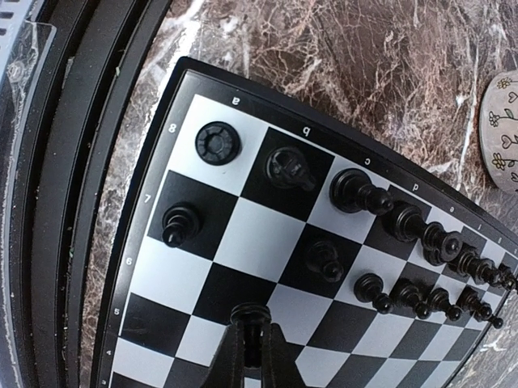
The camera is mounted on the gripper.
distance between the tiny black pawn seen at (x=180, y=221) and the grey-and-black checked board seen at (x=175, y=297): 4.1 cm
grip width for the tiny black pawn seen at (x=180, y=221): 1.7 cm
